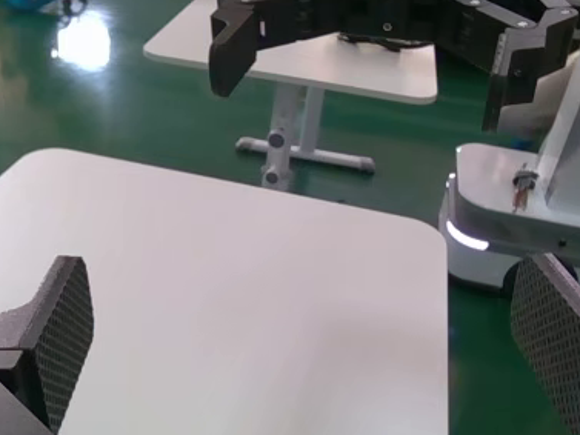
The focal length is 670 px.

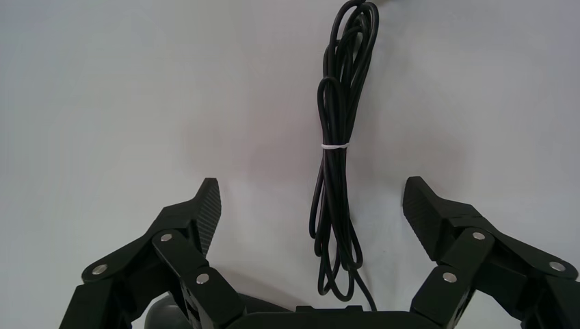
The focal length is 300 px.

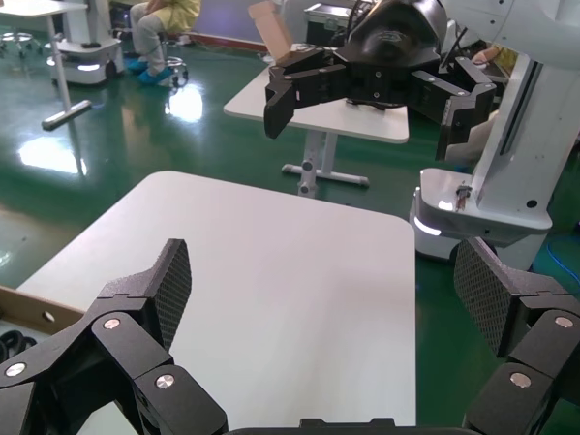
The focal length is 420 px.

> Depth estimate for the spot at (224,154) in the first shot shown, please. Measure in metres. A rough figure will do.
2.7 m
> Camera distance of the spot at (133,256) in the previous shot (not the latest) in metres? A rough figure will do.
0.1 m
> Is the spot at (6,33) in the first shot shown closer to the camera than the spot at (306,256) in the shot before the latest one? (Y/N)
N
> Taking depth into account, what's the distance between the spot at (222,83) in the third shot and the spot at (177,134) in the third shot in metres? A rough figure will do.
1.4 m
